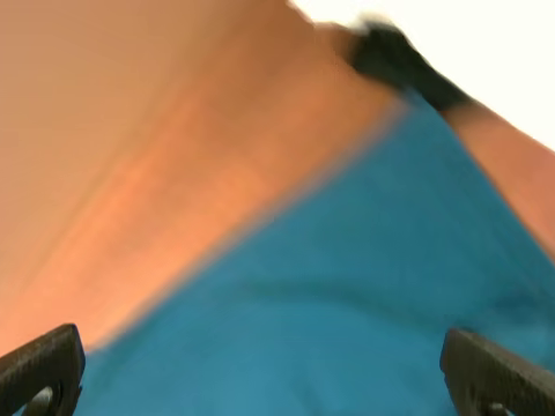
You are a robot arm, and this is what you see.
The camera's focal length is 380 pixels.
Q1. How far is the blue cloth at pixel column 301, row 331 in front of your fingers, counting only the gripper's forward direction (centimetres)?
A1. Something like 17.6 cm.

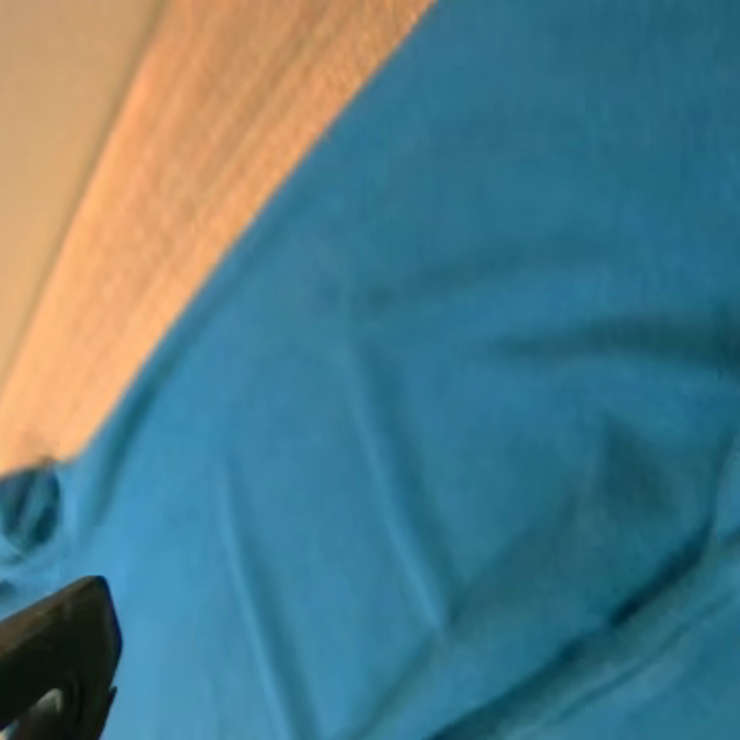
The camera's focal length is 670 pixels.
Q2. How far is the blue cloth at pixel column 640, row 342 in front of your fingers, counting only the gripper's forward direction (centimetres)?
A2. Something like 11.2 cm.

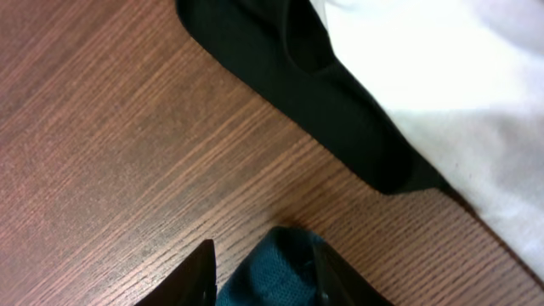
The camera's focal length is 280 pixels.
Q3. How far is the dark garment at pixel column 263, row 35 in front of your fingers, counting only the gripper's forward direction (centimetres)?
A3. Something like 5.1 cm.

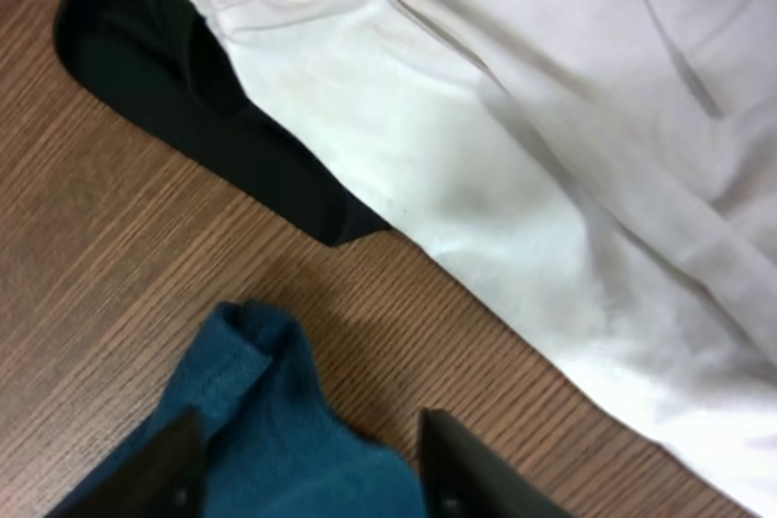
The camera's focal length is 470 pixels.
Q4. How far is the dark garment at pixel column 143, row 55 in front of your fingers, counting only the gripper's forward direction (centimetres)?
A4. Something like 10.2 cm.

